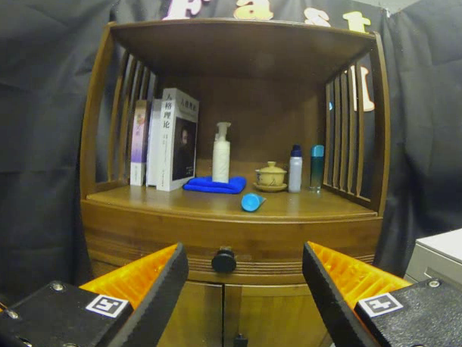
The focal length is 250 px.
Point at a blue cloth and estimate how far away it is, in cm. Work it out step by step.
Location: (198, 183)
Opposite edges: (184, 184), (245, 184)
Apparent span = 245 - 184 = 61 px
Actual span ~ 14.9 cm
Distance = focal length * actual span / apparent span = 250 * 14.9 / 61 = 61.1 cm
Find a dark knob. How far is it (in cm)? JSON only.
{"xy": [223, 263], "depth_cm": 32.7}
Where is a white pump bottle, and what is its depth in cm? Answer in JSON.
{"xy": [223, 145], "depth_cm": 64.4}
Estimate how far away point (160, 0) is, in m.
1.148
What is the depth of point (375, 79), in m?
0.425
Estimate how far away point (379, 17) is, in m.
1.195
